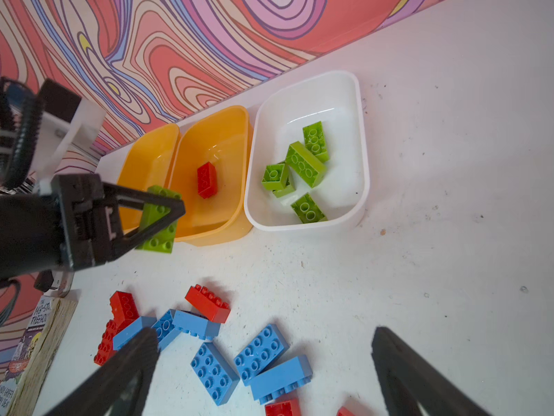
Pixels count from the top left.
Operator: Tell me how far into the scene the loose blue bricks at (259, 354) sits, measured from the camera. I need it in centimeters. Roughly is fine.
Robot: The camera is 28 cm from the loose blue bricks at (259, 354).
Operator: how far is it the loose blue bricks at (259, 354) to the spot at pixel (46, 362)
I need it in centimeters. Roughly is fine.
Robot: Somewhere around 48 cm.
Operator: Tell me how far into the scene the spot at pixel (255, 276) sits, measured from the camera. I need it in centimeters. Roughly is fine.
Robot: It's roughly 35 cm from the lens.
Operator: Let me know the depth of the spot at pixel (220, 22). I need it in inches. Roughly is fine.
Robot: The depth is 19 in.
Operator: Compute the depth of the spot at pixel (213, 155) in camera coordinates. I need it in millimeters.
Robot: Approximately 500 mm.
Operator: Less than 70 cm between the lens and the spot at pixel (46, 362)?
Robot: Yep.
